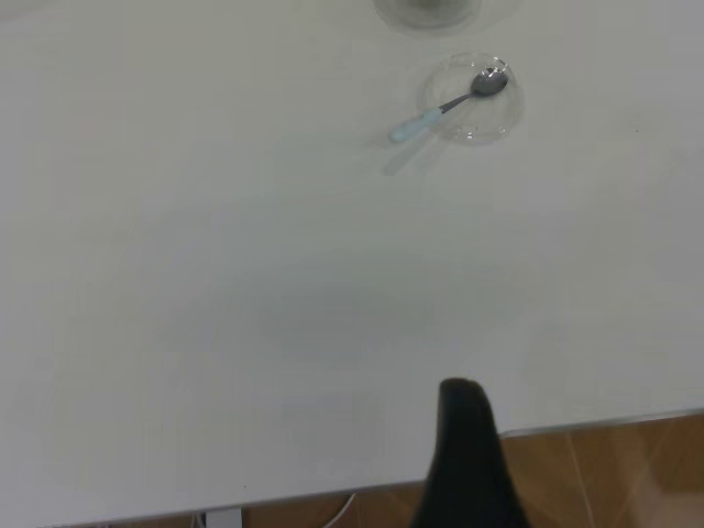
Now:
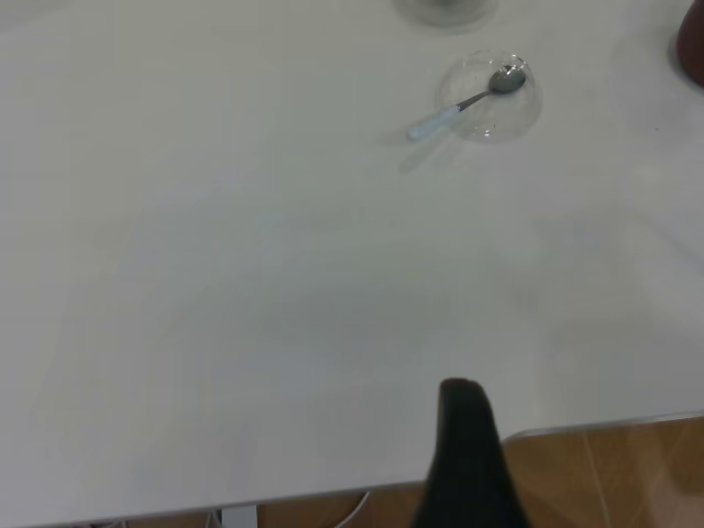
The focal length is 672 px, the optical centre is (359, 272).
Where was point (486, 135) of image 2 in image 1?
[469, 138]
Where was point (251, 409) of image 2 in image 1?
[235, 413]
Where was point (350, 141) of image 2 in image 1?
[333, 143]
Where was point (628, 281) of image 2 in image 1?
[611, 281]
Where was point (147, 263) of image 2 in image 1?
[129, 266]
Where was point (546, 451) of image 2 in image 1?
[530, 452]
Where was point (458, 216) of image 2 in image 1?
[441, 217]
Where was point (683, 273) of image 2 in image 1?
[665, 273]
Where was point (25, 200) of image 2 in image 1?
[4, 204]
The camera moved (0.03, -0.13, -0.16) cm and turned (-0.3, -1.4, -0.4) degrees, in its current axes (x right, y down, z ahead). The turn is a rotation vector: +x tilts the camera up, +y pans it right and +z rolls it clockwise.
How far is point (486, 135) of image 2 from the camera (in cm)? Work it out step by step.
In image 1: (469, 138)
Lens distortion: small
Corrected for the turn = (469, 138) rotated by (0.3, 1.4, 0.4) degrees = (487, 135)
Shift in x = 487 - 486 = 1 px, too small to triangulate
Estimated depth: about 56.3 cm
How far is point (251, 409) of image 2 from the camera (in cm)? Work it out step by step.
In image 1: (235, 413)
Lens distortion: small
Corrected for the turn = (235, 413) rotated by (0.3, 1.4, 0.4) degrees = (251, 408)
Shift in y = 408 - 409 = -1 px, too small to triangulate
Estimated depth: about 46.8 cm
